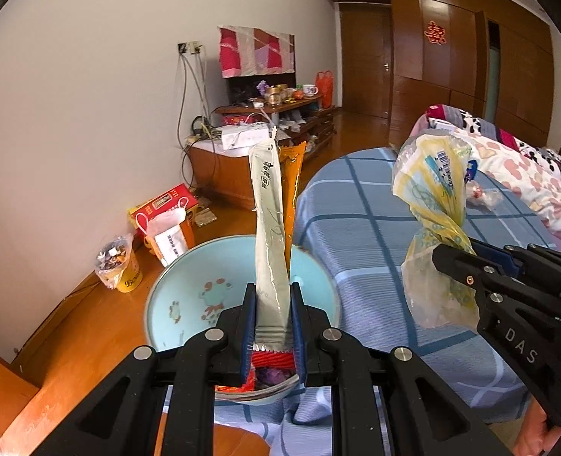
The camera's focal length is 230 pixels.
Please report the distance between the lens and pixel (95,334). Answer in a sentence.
I'd estimate 73.2 centimeters.
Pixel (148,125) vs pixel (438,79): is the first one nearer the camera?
yes
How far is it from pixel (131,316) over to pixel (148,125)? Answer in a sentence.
I'd say 97.8 centimeters.
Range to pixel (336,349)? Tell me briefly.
About 6.7 centimeters.
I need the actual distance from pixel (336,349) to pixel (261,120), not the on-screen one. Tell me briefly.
Approximately 148.3 centimeters.
